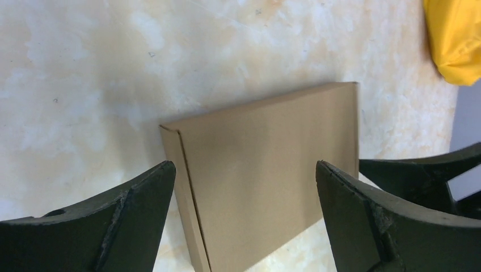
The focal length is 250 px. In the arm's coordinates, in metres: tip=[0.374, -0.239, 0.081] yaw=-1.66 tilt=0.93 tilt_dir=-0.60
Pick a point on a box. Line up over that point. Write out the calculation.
Box: at (244, 150)
Spot straight below the gripper: (222, 160)
Gap right in the picture ≈ 0.019 m
Gap up in the picture ≈ 0.005 m
Picture right, in the arm's axes = (cos(yaw), sin(yaw)) = (cos(-1.66), sin(-1.66)) = (-0.089, -0.996)
Picture up, in the arm's axes = (-sin(yaw), cos(yaw)) = (0.996, -0.089)
Move = gap right × picture right + gap up × picture up = 0.019 × (-0.089, -0.996) + 0.005 × (0.996, -0.089) = (0.003, -0.019) m
New position = tip + move = (0.374, -0.239) + (0.003, -0.019) = (0.377, -0.258) m
Distance to move = √(0.003² + (-0.019)²) = 0.019 m
Lined up already (within 0.02 m)? 0.019 < 0.02, so yes
